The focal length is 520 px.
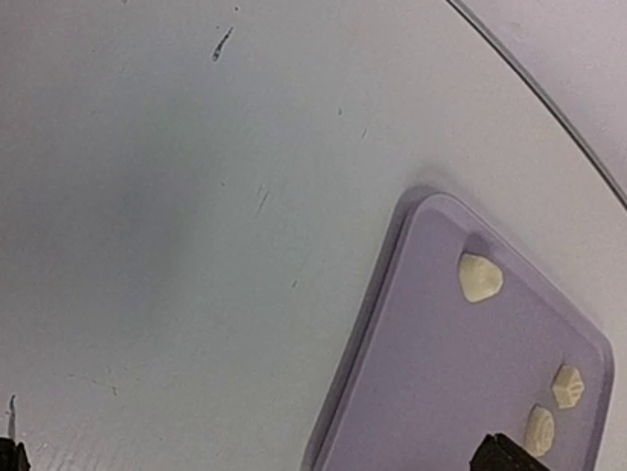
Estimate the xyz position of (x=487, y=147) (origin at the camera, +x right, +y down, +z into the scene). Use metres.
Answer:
(0.138, -0.067, 0.389)

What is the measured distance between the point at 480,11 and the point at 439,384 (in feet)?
1.101

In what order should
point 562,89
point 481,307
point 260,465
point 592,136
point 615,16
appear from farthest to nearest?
point 592,136 → point 562,89 → point 615,16 → point 481,307 → point 260,465

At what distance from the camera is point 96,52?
23.0cm

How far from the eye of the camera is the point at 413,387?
11.95 inches

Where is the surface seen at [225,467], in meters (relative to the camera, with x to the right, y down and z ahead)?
(-0.040, 0.113, 0.233)

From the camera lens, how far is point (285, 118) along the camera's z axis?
0.286 metres

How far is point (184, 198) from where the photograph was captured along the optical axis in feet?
0.803

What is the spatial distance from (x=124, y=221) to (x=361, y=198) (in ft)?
0.463

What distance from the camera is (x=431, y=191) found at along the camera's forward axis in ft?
1.124

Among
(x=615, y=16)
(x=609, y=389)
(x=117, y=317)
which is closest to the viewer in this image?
(x=117, y=317)

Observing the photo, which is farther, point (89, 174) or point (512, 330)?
point (512, 330)

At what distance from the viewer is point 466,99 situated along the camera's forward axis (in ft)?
1.267

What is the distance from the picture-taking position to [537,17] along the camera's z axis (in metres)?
0.421

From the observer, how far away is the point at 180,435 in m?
0.224

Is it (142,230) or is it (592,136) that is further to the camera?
(592,136)

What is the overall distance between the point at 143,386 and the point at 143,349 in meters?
0.017

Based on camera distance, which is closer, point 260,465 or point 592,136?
point 260,465

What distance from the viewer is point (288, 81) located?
29.2 centimetres

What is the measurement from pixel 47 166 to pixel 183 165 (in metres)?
0.067

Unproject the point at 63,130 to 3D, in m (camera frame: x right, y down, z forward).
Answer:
(-0.115, -0.048, 0.216)

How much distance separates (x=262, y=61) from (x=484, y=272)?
7.85 inches

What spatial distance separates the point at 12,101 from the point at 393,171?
0.739ft
